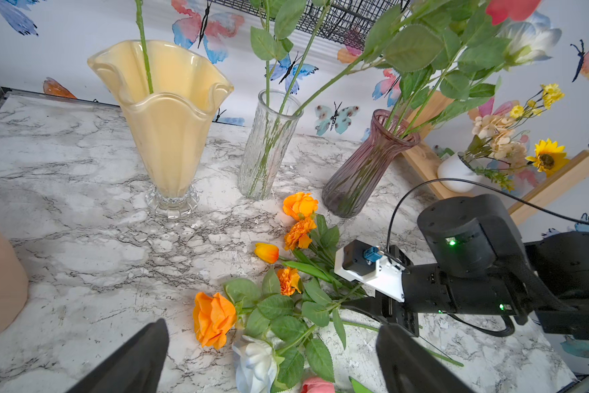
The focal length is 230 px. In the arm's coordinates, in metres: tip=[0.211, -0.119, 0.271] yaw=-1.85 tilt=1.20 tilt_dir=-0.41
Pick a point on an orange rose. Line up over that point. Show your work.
Orange rose: at (213, 323)
Going straight down, the gripper lands at: (207, 388)
Offset right in the image ≈ -0.008 m (measured parallel to the ground, though from here the point appears right of the landing spot)
Offset up in the image ≈ 0.059 m
Image right, in the arm's axes = (cos(yaw), sin(yaw)) = (cos(-1.85), sin(-1.85)) = (-0.276, -0.961)
Image up, in the arm's axes = (-sin(yaw), cos(yaw)) = (0.961, -0.276)
Move = offset right * image right + offset up * image up = -0.008 * (-0.276, -0.961) + 0.059 * (0.961, -0.276) = (0.059, -0.009) m
New position = tip + move = (0.211, -0.119) + (0.059, -0.009) = (0.270, -0.128) m
Distance to move = sqrt(0.059^2 + (-0.009)^2) = 0.060 m
Lined up to begin with (within 0.02 m)? 0.060 >= 0.02, so no
